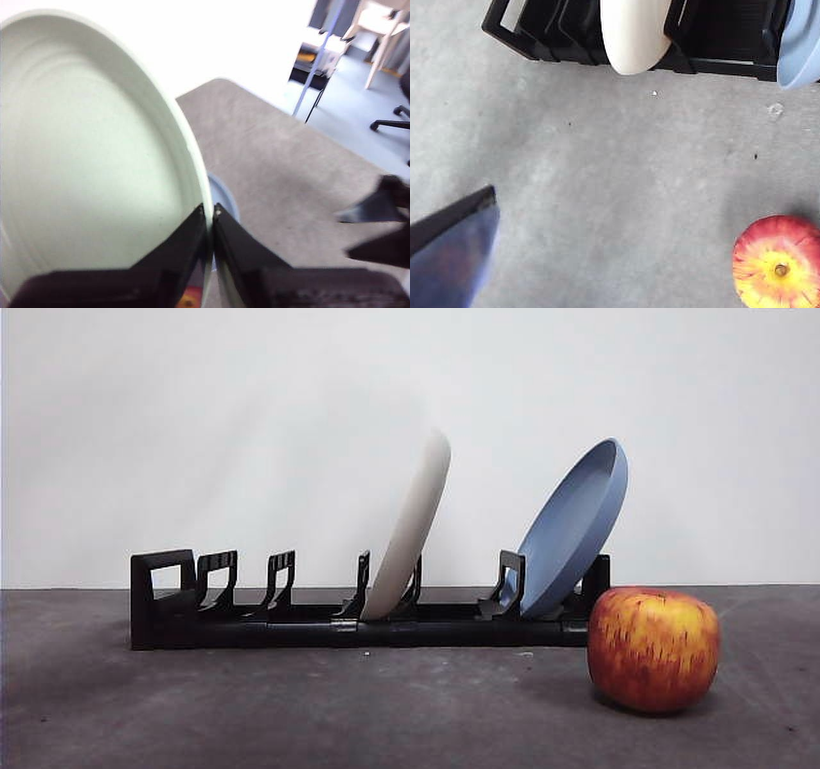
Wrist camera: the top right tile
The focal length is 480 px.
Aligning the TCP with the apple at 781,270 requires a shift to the right.
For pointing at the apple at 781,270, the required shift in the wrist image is down.
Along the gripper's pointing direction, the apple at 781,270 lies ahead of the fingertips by 0.142 metres.
